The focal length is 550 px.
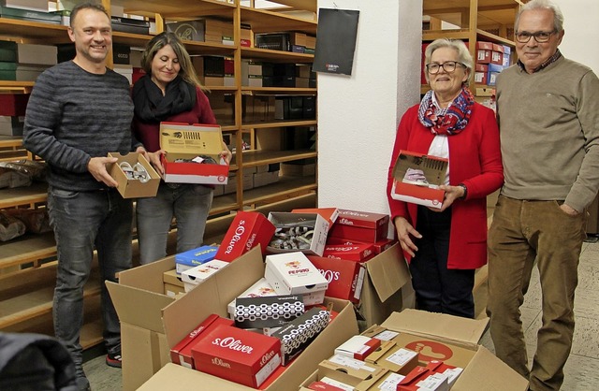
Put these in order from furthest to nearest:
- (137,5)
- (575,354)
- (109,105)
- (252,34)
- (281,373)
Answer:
(252,34)
(137,5)
(575,354)
(109,105)
(281,373)

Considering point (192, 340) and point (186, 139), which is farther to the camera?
point (186, 139)

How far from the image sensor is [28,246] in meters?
2.71

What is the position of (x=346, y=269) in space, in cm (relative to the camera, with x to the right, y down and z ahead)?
(17, 27, 199)

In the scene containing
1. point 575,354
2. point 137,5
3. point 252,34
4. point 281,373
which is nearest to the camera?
point 281,373

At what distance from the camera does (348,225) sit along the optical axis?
2.32 meters

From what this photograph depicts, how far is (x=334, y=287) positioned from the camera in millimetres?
2002

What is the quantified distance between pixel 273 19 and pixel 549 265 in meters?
3.24

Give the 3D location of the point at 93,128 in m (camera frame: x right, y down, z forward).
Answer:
(-0.90, -0.29, 2.40)

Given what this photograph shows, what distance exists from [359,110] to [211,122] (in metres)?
0.84

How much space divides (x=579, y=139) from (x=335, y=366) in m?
1.27

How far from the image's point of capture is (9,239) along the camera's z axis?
2.78m

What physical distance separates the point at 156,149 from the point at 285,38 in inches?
101

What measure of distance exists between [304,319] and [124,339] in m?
0.72

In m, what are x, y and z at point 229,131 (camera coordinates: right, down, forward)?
(-0.51, -0.47, 4.06)

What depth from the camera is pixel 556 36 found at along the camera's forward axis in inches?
80.7

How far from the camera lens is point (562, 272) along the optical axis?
214 cm

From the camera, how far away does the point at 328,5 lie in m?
2.45

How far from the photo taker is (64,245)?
2.44 metres

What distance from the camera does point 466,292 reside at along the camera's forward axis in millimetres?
2270

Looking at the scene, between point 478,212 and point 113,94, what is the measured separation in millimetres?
1658

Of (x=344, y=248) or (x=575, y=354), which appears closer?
(x=344, y=248)

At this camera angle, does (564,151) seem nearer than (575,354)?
Yes
